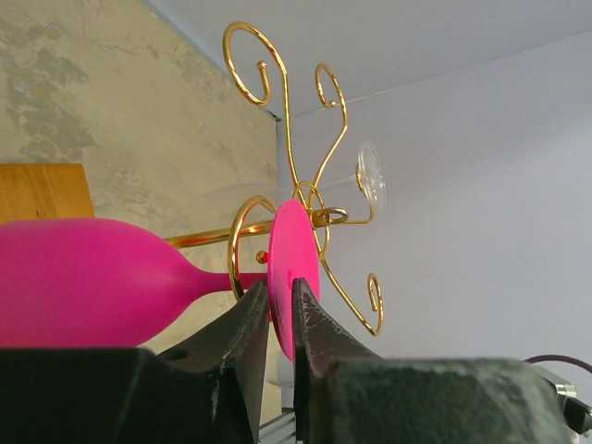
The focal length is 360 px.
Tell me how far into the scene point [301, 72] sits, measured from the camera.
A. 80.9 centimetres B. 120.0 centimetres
A.
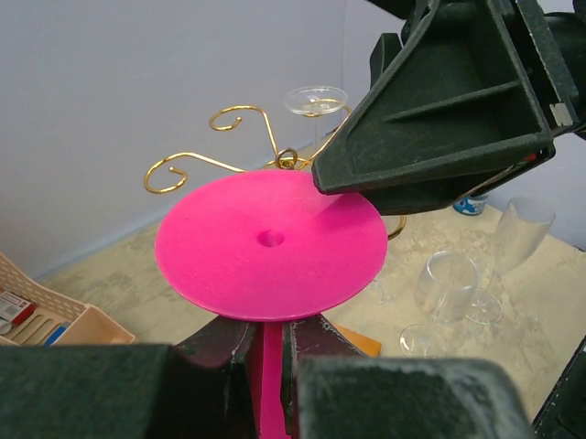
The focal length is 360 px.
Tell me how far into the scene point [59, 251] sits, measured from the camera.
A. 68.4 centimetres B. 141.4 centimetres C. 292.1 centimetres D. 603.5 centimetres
A.
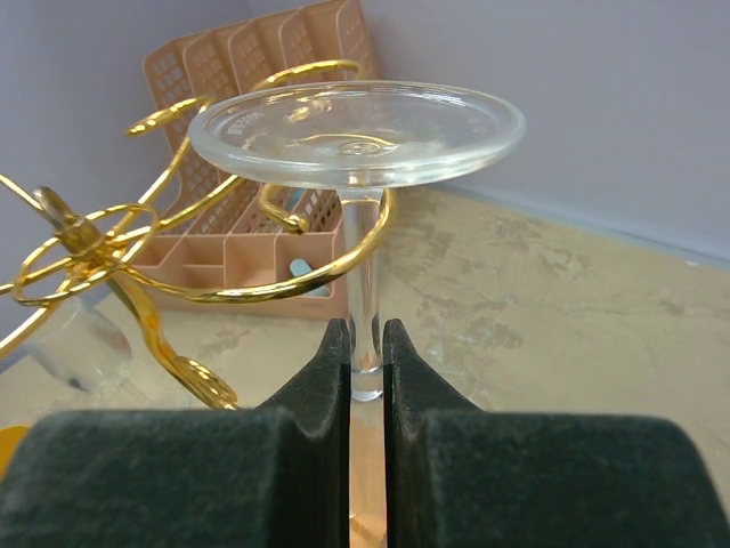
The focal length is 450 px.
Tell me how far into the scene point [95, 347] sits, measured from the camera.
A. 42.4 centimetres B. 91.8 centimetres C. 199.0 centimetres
A.
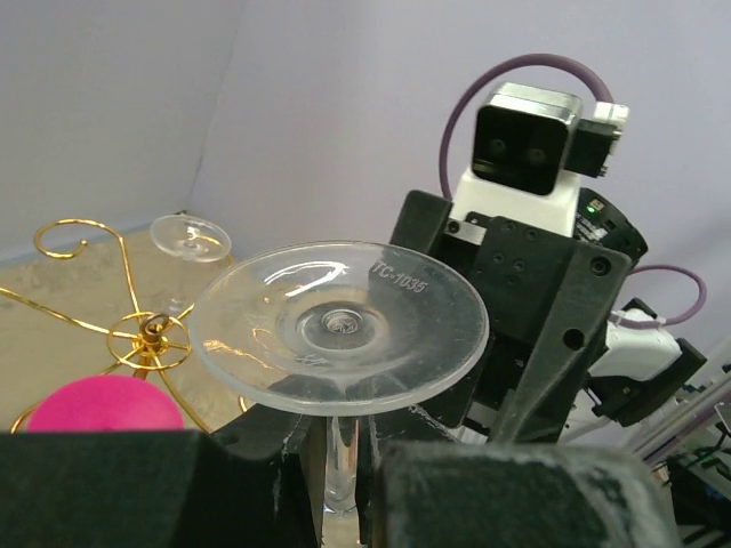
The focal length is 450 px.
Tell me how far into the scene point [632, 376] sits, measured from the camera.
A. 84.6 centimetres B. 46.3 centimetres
B.
